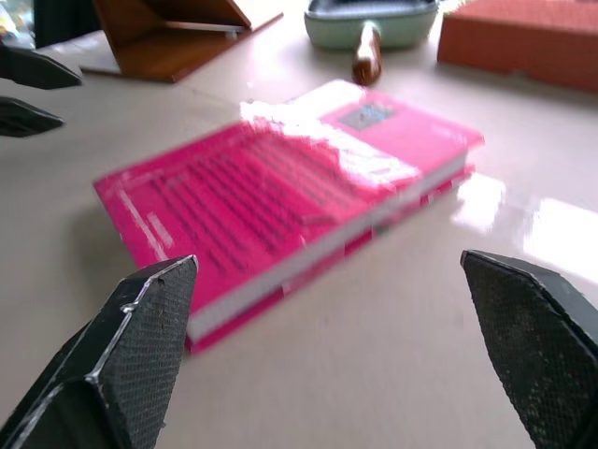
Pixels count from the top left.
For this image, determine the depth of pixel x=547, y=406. 6.7 centimetres from the camera.
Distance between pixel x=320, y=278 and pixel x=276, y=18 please Just about 51.0 centimetres.
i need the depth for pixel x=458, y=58 It's 36.7 centimetres away.
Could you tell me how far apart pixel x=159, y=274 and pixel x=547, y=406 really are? 8.0 centimetres
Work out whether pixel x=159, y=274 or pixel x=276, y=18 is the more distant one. I think pixel x=276, y=18.
